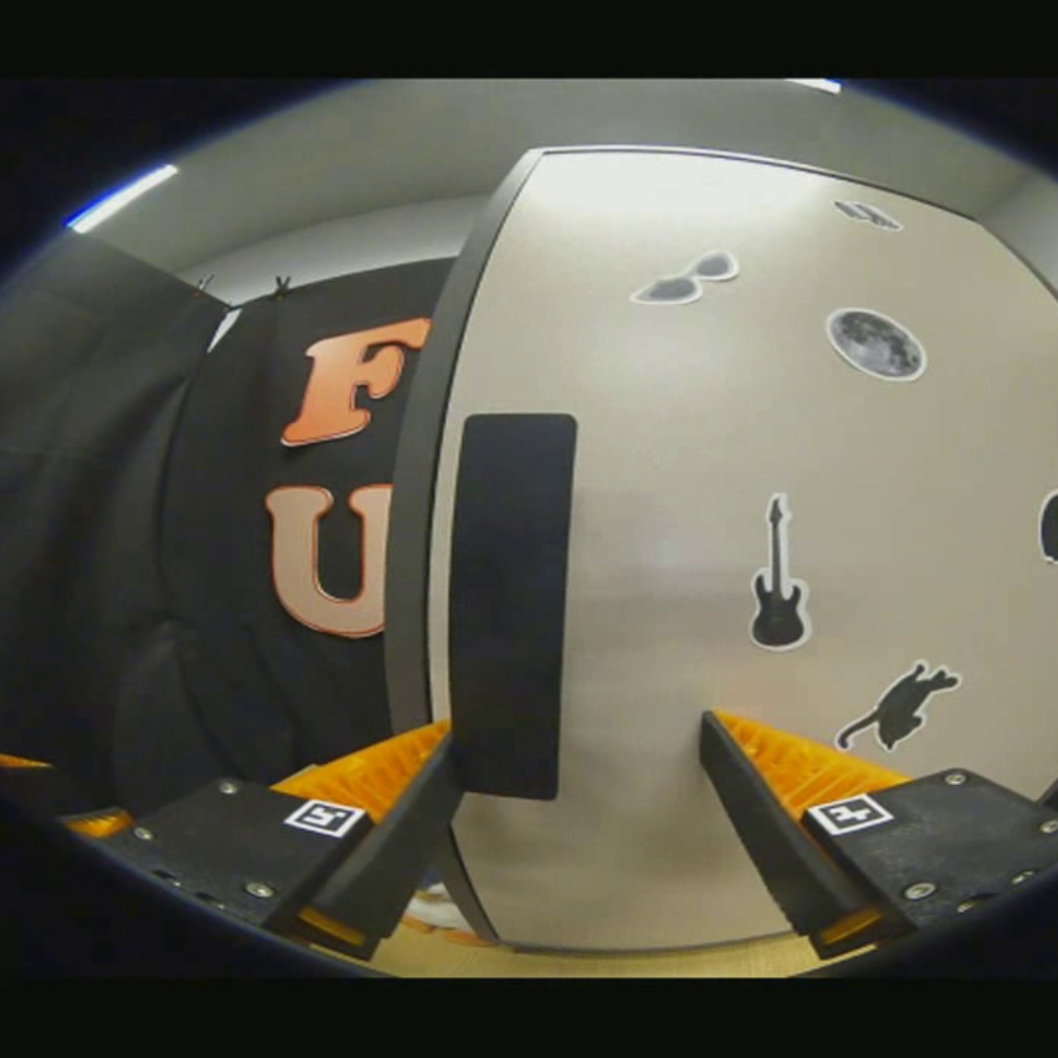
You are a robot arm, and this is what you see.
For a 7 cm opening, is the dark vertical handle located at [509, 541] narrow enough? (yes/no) Yes
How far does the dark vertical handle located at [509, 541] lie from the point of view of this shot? Approx. 12.2 cm
